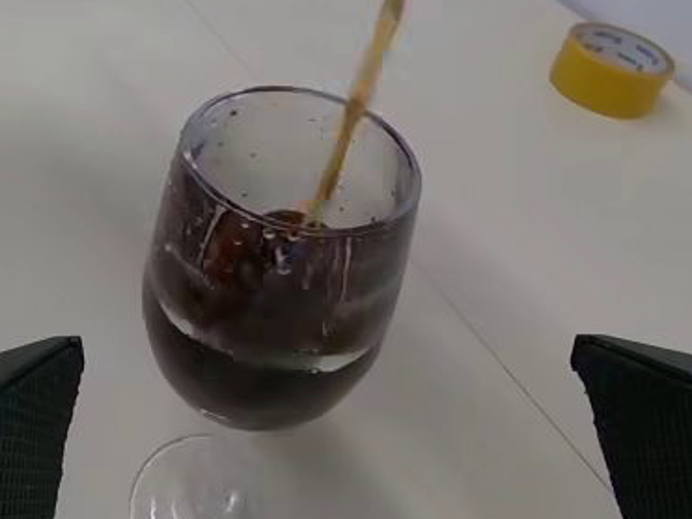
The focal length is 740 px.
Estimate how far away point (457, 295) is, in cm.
40.3
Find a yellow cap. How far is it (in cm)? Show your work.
Location: (608, 70)
Edge pixels: (561, 47), (659, 94)
Size in the image = √((659 − 561)² + (94 − 47)²) = 109 px
Actual size ≈ 8.3 cm
Depth = focal length × actual size ÷ size in the image = 740 × 8.3 ÷ 109 = 56.3 cm
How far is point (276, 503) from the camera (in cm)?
30.0
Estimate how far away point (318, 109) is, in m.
0.206
